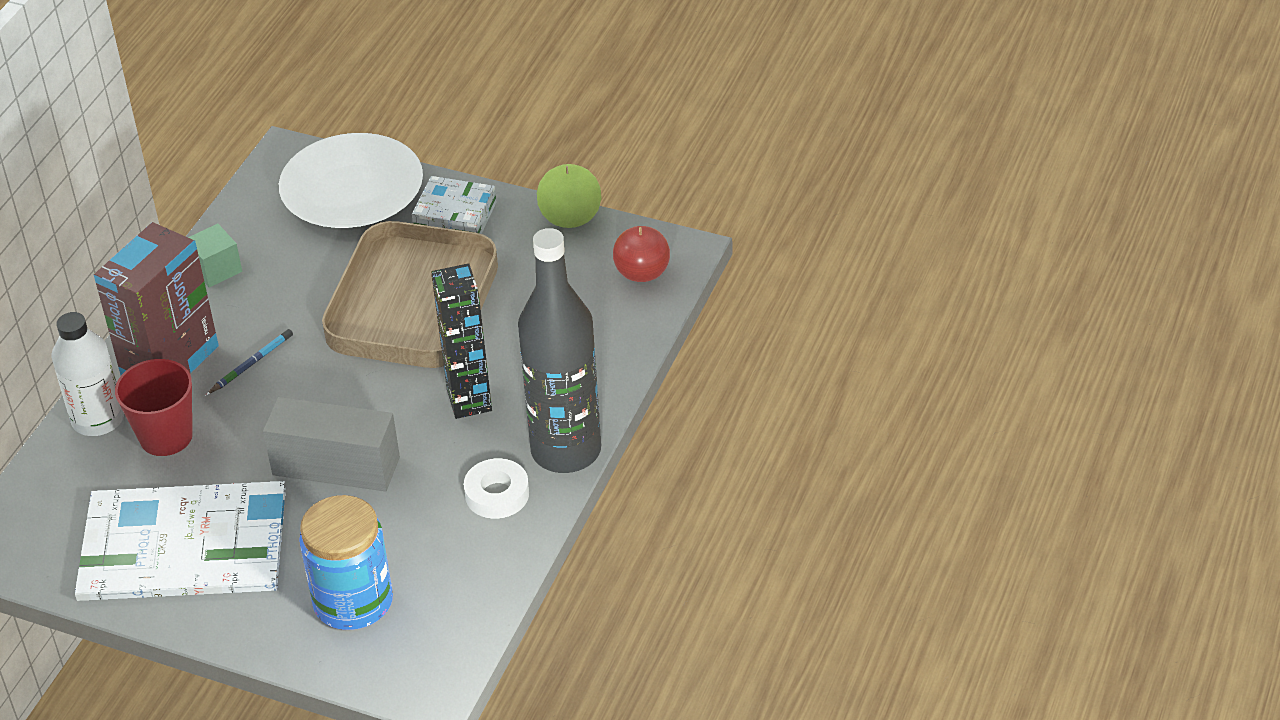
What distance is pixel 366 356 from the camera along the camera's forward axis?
2700mm

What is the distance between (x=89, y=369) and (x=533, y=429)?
47.4 cm

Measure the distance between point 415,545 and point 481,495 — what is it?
8.6cm

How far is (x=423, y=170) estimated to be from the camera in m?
2.924

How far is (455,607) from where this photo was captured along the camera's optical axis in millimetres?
2448

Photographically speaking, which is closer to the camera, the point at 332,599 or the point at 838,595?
the point at 332,599

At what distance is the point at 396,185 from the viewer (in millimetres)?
2897

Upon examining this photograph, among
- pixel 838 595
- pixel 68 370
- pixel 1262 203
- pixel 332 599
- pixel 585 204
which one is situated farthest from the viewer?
pixel 1262 203

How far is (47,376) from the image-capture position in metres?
3.059

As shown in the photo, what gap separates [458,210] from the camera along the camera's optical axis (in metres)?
2.830

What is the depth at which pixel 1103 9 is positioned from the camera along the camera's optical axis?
13.834 feet

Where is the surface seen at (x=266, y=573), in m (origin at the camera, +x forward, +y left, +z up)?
(2.473, 0.380, -0.217)

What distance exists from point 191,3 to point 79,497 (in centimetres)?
192.8

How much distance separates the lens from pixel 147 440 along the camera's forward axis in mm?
2588

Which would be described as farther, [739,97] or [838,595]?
[739,97]

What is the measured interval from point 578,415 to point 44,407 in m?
0.885

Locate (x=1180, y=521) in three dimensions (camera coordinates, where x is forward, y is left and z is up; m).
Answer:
(3.393, -0.754, -0.225)
